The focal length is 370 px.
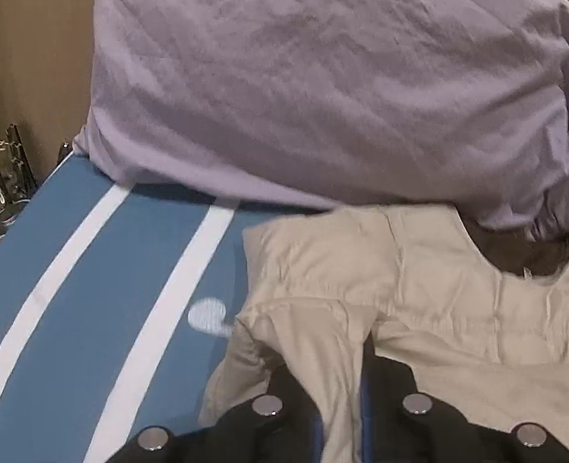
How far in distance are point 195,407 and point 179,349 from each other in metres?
0.057

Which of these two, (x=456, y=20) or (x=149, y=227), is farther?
(x=149, y=227)

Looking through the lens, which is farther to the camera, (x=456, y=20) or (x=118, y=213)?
(x=118, y=213)

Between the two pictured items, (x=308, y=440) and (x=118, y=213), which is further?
(x=118, y=213)

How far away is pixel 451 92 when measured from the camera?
33.6 centimetres

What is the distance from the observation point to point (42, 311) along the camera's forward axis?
31.9 centimetres

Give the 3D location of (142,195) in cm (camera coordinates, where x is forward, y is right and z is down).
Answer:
(44.0, -18.0, -4.5)

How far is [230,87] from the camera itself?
1.211ft

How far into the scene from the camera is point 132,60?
384 mm

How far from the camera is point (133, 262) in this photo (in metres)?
0.374

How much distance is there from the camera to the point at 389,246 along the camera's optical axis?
0.374m

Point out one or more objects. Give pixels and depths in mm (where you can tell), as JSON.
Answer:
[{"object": "lilac bedding", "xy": [318, 52], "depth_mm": 339}, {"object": "bed", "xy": [58, 331], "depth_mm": 308}, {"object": "tan wall", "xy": [16, 4]}]

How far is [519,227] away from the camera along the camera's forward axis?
432 millimetres

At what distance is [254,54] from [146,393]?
336mm

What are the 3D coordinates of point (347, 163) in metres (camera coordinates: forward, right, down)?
(0.393, 0.068, -0.074)

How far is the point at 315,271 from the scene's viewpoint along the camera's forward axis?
1.010 ft

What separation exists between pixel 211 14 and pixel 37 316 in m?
0.360

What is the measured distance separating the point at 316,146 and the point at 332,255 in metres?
0.127
